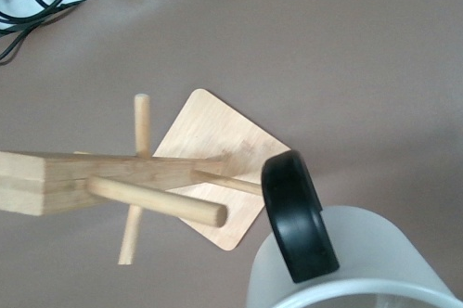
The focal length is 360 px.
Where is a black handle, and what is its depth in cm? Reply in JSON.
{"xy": [293, 207], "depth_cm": 11.4}
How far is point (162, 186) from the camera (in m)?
0.285
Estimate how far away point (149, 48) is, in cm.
47.7
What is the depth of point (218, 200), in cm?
48.0
